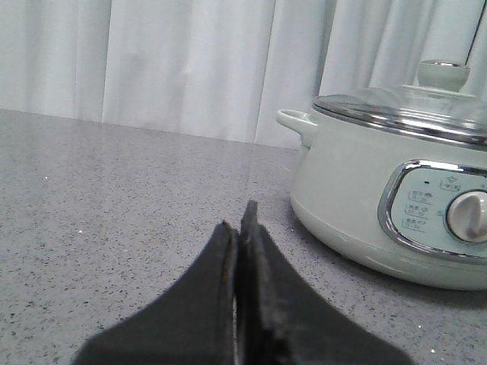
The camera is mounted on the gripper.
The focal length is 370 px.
Out of the pale knob and the pot, closest to the camera is the pot.
Measured across, the pale knob comes to 2.5cm.
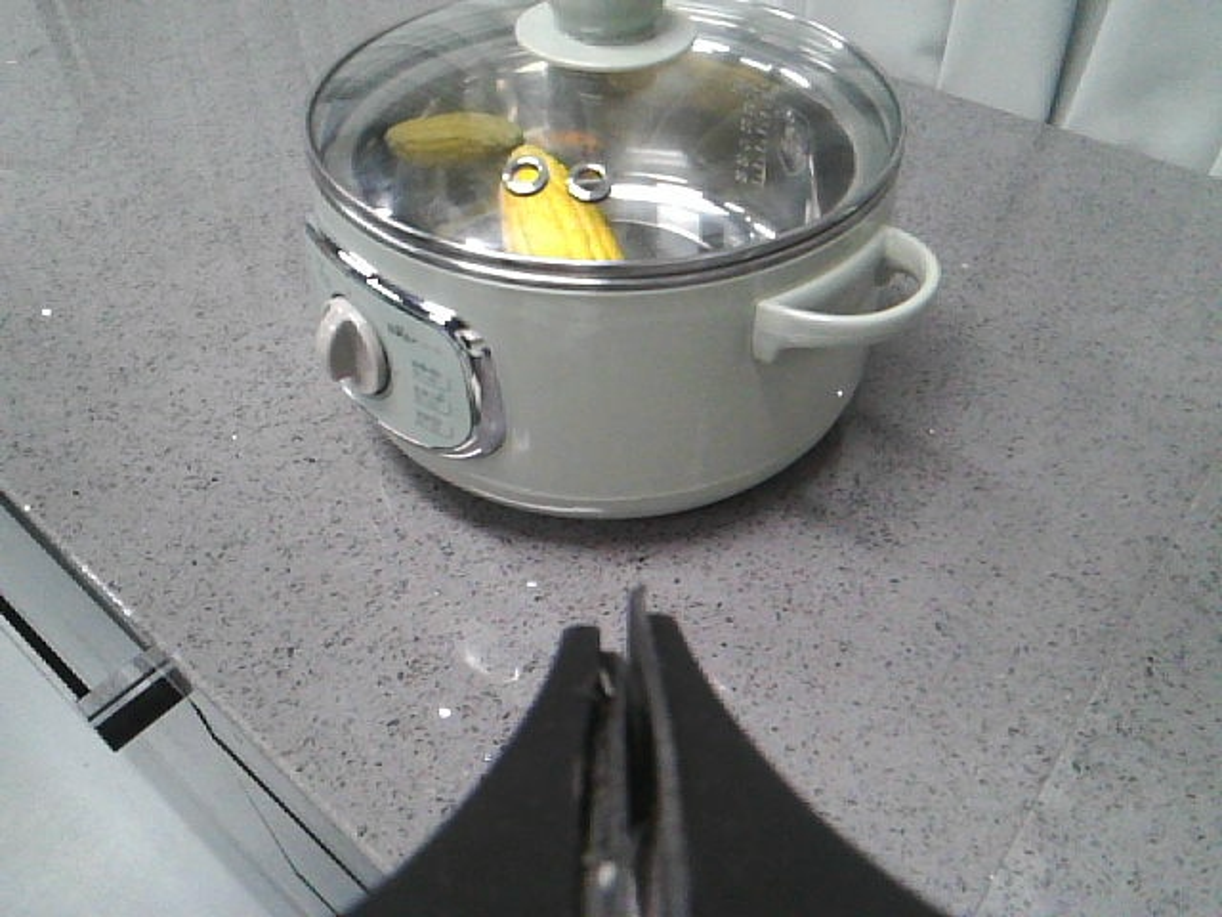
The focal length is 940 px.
Measured across, the dial comes to 3.4cm.
